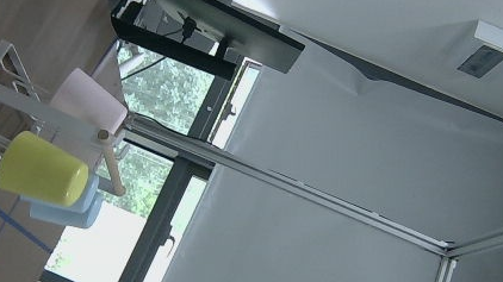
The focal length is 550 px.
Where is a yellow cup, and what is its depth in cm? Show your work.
Pixel: (38, 171)
Edge pixels: (3, 154), (81, 193)
Span in pixels = √((81 - 3)² + (193 - 154)²) = 87 px
True span ≈ 9.6 cm
Depth = focal length · true span / span in pixels = 550 · 9.6 / 87 = 60.7 cm
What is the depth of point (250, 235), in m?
2.653
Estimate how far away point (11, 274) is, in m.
1.073
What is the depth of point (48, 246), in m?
1.257
